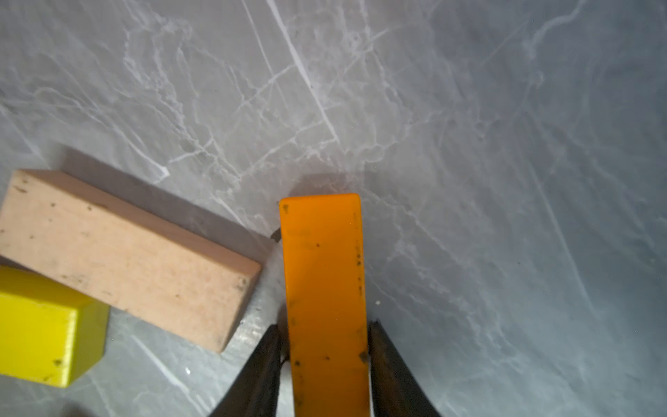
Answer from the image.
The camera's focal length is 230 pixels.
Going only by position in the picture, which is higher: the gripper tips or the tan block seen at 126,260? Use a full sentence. The tan block seen at 126,260 is higher in the picture.
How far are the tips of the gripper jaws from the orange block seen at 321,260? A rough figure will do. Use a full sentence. From the fingertips, the distance to the orange block seen at 321,260 comes to 4 cm.
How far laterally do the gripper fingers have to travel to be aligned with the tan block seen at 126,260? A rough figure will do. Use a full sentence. To line the gripper up with the tan block seen at 126,260, it needs to move 7 cm to the left.
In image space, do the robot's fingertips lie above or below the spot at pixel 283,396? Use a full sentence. In the frame, the robot's fingertips are above the spot at pixel 283,396.
